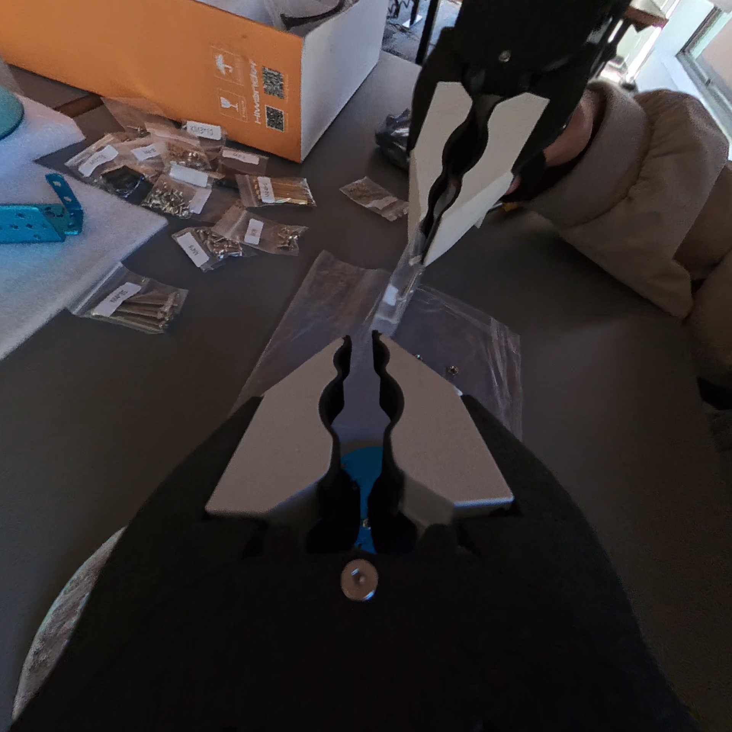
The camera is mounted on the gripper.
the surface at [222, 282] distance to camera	21.2 cm
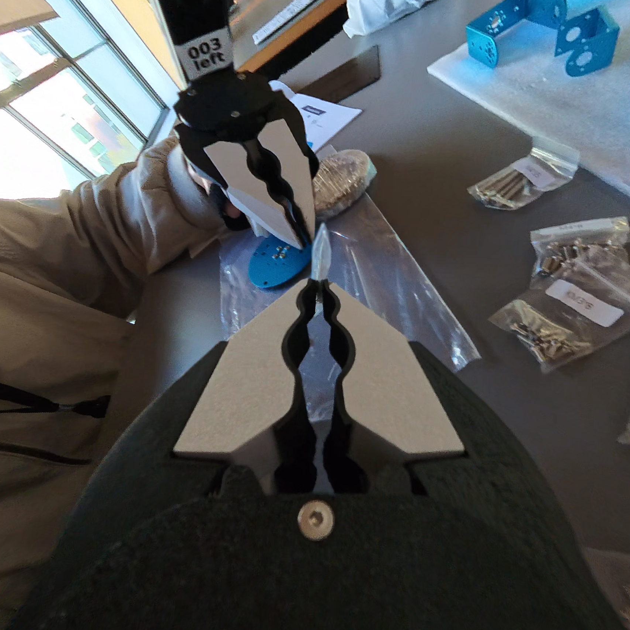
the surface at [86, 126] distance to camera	273.5 cm
